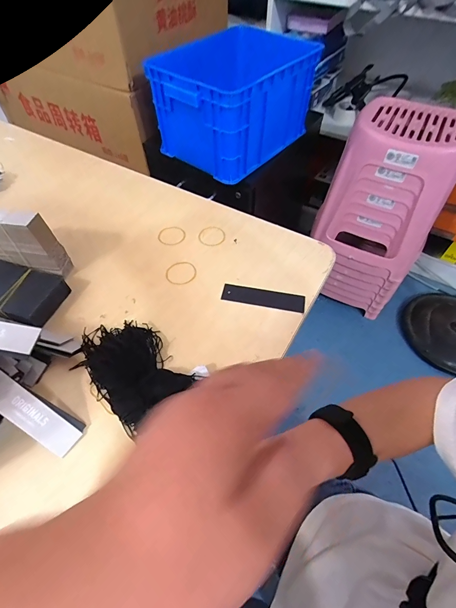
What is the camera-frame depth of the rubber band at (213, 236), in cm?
55.5
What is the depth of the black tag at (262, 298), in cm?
47.3
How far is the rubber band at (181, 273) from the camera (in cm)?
50.4
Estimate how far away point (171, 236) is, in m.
0.55
